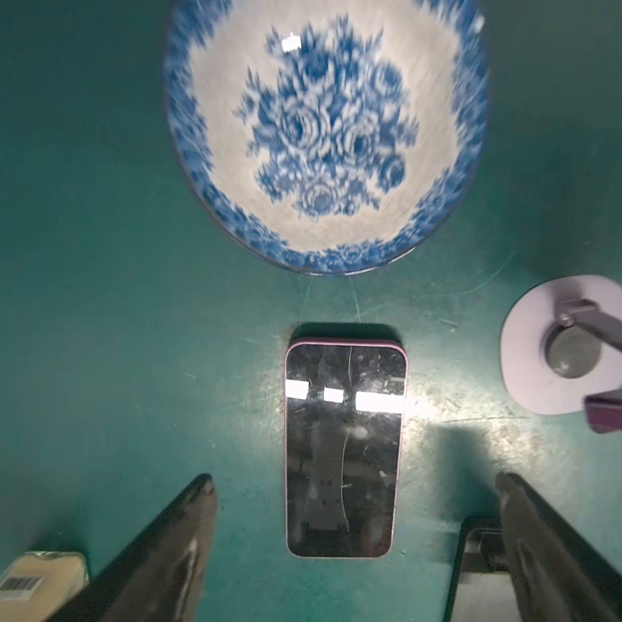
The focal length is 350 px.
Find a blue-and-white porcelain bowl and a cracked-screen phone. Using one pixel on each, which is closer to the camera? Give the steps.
Blue-and-white porcelain bowl: pixel (328, 102), depth: about 16.8 cm
Cracked-screen phone: pixel (346, 379), depth: about 20.4 cm
Comparison: 16.8 < 20.4
Answer: blue-and-white porcelain bowl
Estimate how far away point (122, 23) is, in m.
0.166
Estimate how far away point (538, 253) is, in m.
0.198
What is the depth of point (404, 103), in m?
0.163
